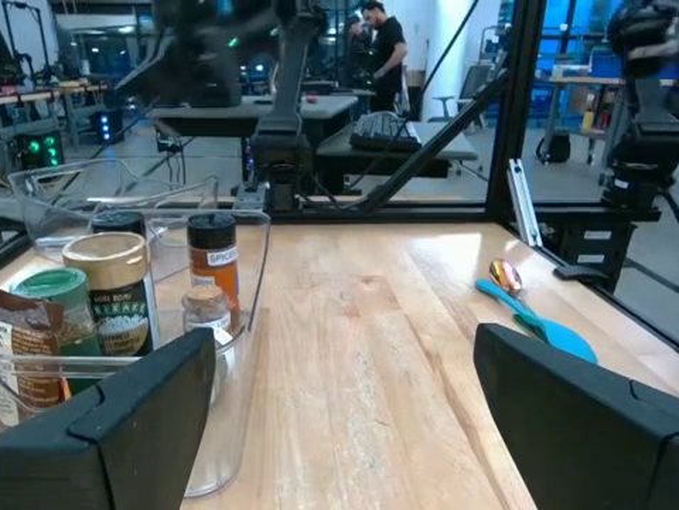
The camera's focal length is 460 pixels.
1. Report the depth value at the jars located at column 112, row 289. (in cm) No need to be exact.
31 centimetres
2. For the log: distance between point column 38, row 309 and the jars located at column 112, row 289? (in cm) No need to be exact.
8 centimetres
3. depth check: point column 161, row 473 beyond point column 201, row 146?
No
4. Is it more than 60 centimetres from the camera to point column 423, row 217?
Yes
